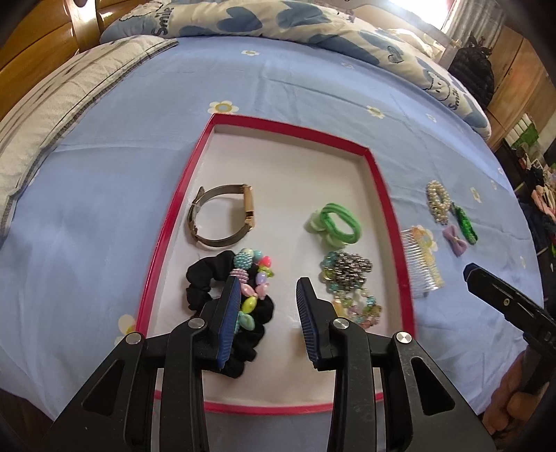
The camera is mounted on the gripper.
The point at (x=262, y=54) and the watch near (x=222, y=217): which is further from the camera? The point at (x=262, y=54) lies farther out.
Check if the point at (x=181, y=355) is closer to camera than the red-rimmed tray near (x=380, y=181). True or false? true
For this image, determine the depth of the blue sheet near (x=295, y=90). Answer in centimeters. Close to 34.2 centimeters.
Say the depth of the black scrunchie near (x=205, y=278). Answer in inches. 5.6 inches.
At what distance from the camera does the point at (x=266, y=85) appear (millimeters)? Approximately 333 millimeters.
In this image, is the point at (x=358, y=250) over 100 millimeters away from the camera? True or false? true
